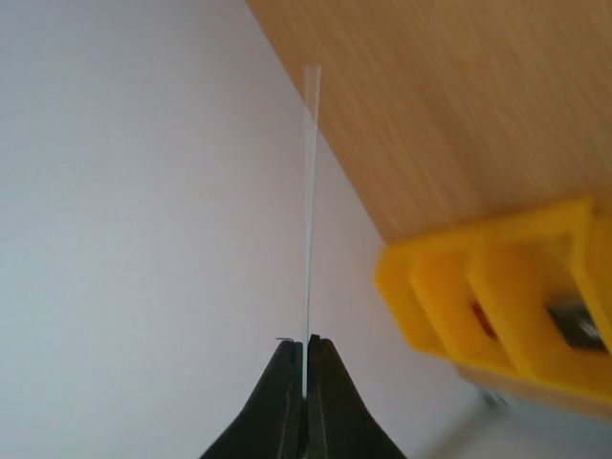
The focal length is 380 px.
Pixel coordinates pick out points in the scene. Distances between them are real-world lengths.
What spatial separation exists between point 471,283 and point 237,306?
1.175ft

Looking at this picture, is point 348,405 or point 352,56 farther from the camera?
point 352,56

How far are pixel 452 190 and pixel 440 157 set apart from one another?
0.155ft

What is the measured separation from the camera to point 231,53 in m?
0.709

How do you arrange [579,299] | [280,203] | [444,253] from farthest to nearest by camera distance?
1. [280,203]
2. [444,253]
3. [579,299]

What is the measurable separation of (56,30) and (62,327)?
1.606ft

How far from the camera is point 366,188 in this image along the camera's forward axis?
2.213 ft

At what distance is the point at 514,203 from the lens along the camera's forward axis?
417mm

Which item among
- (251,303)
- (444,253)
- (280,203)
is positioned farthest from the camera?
(280,203)

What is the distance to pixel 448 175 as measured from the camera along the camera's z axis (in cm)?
48.4

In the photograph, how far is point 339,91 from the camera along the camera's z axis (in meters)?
0.605

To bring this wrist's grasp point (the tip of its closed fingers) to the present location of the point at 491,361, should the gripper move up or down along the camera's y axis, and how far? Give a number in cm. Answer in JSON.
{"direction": "down", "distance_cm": 14.0}

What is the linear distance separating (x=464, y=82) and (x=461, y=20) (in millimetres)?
61

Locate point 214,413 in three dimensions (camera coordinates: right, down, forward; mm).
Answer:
(-134, 284, 565)

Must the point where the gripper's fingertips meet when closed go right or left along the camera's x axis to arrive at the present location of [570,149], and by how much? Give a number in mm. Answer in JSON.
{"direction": "right", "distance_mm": 244}

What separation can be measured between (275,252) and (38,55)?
50.6 centimetres

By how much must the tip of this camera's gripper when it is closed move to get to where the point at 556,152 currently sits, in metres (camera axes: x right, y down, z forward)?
(0.239, -0.104, 0.255)

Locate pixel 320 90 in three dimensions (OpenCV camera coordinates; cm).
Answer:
(3.1, -23.8, 65.1)

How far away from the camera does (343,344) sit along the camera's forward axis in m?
0.646

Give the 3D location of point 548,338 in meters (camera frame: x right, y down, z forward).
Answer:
(0.273, 0.125, 0.412)

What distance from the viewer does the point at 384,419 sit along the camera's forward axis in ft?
2.098

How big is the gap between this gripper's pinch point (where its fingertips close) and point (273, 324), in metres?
0.542

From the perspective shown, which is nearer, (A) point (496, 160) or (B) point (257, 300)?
(A) point (496, 160)

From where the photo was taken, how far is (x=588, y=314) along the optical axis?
37.0cm

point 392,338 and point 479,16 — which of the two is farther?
point 392,338

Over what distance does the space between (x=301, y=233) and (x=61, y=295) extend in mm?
382

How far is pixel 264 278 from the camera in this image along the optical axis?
632 millimetres
